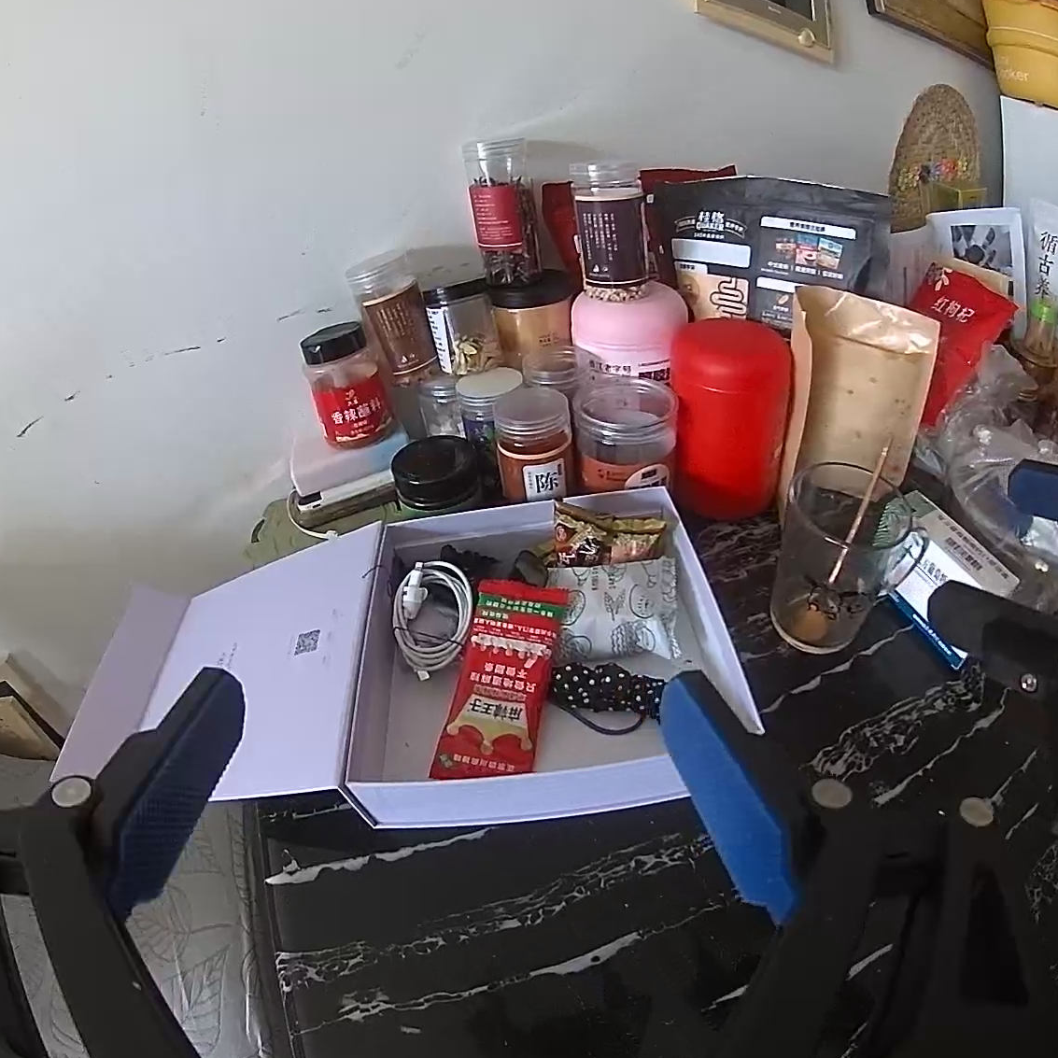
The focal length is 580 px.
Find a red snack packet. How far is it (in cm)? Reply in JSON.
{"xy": [490, 732], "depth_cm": 32.9}
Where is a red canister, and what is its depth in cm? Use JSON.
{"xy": [729, 366], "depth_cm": 38.6}
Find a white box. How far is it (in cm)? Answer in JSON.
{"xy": [340, 715], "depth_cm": 31.0}
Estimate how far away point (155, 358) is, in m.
0.498
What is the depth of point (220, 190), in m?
0.432
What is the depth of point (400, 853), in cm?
29.3
